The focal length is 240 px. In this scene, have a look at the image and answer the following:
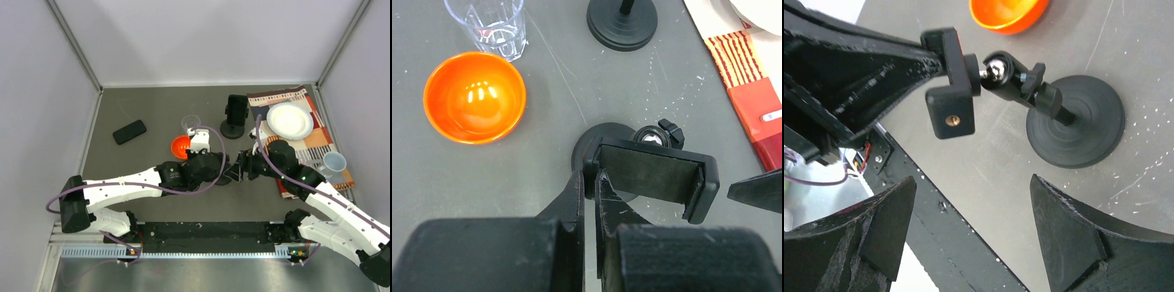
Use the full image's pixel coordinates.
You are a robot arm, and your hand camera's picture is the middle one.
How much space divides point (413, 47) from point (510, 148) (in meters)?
0.198

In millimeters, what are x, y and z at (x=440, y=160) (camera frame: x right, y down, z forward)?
(-194, 18, 307)

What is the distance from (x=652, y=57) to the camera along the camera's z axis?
1.228 feet

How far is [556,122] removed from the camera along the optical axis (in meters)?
0.336

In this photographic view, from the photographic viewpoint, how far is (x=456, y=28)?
343mm

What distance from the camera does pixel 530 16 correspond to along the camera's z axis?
14.24 inches

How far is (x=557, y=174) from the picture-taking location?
12.70 inches

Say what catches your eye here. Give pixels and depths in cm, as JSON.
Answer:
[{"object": "ball-jointed cradle", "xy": [654, 176], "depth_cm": 13.9}]

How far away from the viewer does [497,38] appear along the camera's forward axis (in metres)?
0.282

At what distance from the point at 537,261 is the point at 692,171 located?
0.380ft

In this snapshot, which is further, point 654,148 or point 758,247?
point 654,148

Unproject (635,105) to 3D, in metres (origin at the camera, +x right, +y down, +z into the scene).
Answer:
(0.068, -0.060, 0.356)

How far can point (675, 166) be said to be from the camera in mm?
131

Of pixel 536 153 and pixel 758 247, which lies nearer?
pixel 758 247

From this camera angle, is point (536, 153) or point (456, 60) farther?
point (536, 153)

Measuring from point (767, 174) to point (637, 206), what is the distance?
0.185 metres

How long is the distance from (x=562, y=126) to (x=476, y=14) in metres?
0.180

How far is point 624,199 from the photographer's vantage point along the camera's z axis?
0.324 metres
